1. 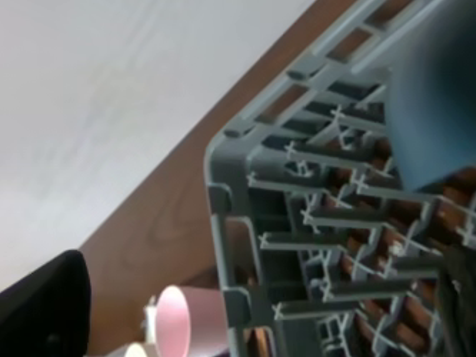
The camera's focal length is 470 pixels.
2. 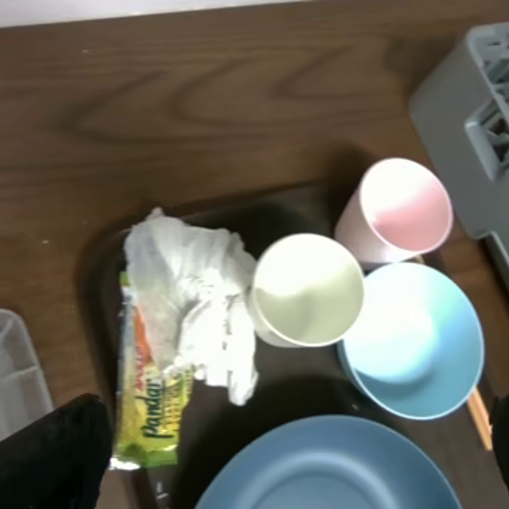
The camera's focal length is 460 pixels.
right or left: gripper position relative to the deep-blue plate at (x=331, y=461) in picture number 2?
left
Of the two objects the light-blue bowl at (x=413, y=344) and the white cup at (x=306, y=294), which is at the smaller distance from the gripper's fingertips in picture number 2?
the white cup
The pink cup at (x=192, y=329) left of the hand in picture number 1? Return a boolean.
true
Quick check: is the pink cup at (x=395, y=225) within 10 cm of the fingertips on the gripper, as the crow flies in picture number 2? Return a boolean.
false
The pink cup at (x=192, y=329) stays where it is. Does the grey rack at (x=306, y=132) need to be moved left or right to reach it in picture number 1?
left
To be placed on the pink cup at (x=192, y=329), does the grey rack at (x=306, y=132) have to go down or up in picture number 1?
down
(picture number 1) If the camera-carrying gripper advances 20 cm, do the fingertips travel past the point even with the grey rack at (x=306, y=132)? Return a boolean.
false
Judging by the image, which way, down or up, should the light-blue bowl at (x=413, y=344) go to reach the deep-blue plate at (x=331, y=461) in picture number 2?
down
